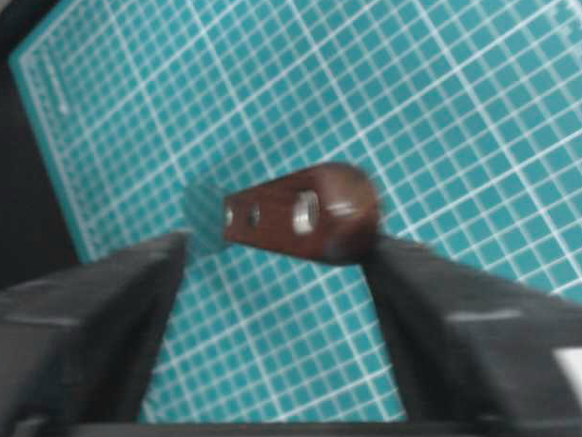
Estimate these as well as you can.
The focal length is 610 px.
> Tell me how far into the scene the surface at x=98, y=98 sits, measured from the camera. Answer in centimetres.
38
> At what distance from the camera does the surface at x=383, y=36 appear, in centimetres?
29
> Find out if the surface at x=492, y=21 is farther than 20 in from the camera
Nope
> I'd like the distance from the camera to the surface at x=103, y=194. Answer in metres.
0.37
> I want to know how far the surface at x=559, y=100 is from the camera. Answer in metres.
0.25
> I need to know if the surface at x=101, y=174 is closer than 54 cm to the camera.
Yep
